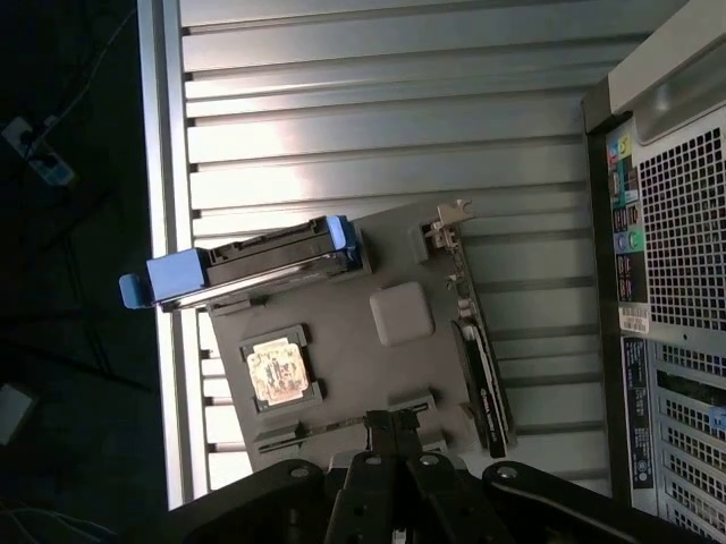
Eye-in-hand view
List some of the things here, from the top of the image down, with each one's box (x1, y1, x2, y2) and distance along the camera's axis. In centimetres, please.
1. white power socket: [2, 117, 76, 186], 120.0 cm
2. gray computer motherboard tray: [211, 202, 479, 469], 36.3 cm

